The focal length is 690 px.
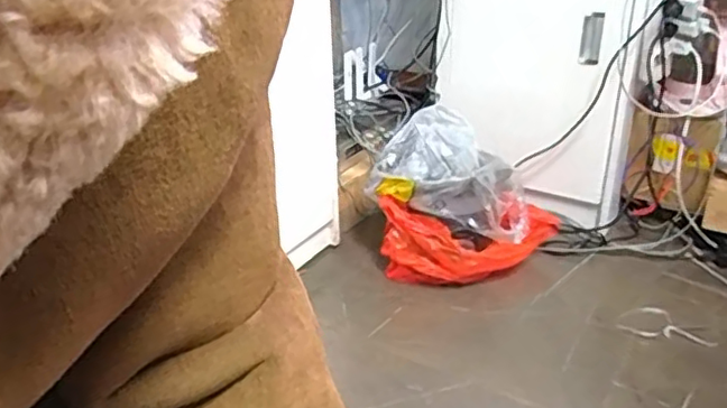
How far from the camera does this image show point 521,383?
1.165 metres

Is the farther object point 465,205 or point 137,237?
point 465,205

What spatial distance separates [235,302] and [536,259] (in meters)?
1.262

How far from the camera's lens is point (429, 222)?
1.315 meters

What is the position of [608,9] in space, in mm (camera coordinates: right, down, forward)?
(476, -378, 1332)

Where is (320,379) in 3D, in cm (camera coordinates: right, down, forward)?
(-2.1, 8.5, 33.3)

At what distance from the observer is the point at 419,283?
1.379 m

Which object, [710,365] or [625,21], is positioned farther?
[625,21]

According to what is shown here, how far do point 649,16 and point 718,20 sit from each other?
0.408 ft

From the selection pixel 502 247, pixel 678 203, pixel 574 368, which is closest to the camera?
pixel 574 368

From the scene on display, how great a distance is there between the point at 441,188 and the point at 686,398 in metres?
0.530

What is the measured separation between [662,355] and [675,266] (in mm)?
277

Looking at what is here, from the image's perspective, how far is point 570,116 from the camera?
1.462 metres

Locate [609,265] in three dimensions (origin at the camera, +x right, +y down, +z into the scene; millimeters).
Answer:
(513, 127, 1431)

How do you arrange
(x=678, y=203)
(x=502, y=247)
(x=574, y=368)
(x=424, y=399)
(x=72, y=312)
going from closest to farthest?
1. (x=72, y=312)
2. (x=424, y=399)
3. (x=574, y=368)
4. (x=502, y=247)
5. (x=678, y=203)

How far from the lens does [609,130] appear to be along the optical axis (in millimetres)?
1431

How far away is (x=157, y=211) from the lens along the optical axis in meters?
0.217

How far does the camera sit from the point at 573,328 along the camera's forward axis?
1298 mm

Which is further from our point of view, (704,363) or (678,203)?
(678,203)

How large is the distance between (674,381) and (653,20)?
26.68 inches

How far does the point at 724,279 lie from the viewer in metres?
1.379

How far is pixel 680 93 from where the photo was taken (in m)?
1.402

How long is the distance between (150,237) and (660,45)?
1.325 meters
